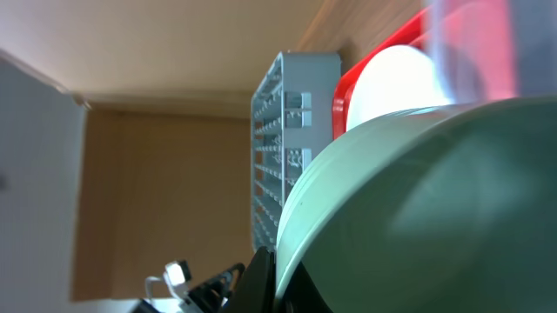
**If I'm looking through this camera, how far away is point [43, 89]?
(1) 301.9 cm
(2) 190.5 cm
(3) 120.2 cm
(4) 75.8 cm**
(2)

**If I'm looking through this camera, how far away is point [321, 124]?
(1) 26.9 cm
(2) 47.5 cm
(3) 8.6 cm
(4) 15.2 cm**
(2)

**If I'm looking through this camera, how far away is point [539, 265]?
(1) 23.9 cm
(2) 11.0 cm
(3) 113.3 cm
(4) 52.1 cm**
(2)

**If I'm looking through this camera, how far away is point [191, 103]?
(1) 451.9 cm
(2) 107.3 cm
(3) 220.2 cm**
(2)

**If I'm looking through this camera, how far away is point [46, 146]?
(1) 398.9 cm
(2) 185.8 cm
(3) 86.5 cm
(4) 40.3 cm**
(2)

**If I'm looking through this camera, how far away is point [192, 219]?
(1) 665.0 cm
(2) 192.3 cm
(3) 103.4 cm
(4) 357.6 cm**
(3)

